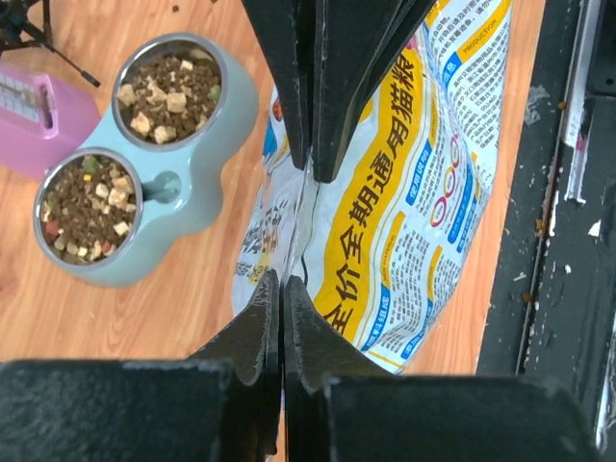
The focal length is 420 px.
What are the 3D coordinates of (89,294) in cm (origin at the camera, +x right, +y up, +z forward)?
(-25.5, -7.4, 47.0)

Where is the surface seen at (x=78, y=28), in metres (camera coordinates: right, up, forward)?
(-0.303, 0.268, 0.532)

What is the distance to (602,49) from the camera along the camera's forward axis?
1.338ft

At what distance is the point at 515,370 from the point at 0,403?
439mm

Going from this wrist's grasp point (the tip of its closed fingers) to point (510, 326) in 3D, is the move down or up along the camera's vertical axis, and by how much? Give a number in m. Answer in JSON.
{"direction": "down", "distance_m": 0.073}

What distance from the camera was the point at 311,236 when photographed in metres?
0.154

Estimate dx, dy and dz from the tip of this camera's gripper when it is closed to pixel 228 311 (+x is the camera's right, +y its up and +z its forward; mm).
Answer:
(-75, -66, 288)

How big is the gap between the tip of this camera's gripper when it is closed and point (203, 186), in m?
0.305

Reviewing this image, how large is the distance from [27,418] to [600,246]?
0.455 m

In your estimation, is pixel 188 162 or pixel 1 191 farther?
pixel 1 191

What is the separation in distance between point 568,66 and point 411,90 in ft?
1.094

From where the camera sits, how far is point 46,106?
1.457 ft

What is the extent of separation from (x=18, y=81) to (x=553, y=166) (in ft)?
1.813

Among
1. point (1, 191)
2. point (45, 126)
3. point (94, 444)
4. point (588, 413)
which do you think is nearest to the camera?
point (94, 444)

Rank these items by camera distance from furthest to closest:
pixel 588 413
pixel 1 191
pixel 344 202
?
pixel 1 191
pixel 588 413
pixel 344 202

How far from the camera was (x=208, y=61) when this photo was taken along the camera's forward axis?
449mm

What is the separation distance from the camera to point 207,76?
454 mm

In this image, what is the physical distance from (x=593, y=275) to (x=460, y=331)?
126 millimetres

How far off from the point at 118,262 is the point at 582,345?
1.460ft

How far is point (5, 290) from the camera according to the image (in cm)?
49.0

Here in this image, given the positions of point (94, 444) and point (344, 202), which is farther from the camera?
point (344, 202)

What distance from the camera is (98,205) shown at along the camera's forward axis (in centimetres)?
43.3

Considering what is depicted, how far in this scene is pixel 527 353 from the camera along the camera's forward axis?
1.259 feet

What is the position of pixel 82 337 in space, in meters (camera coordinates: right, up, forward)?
(-0.260, -0.123, 0.463)

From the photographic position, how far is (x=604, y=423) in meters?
0.361

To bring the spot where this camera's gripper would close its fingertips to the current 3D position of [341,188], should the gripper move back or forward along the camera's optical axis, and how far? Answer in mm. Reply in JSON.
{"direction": "forward", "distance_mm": 21}

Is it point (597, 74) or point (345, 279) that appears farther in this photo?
point (597, 74)
